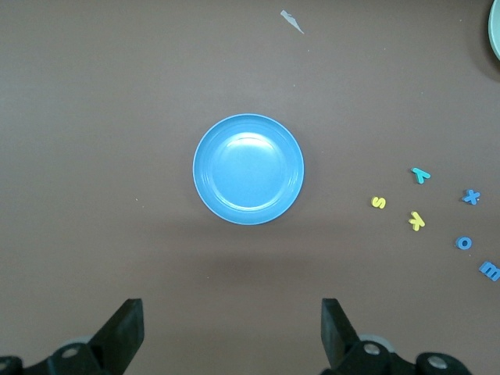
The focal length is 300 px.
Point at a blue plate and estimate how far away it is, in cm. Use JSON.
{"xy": [248, 169], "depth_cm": 55.5}
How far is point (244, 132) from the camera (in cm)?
54.5
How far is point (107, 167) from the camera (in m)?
0.565
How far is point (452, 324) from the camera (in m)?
0.590
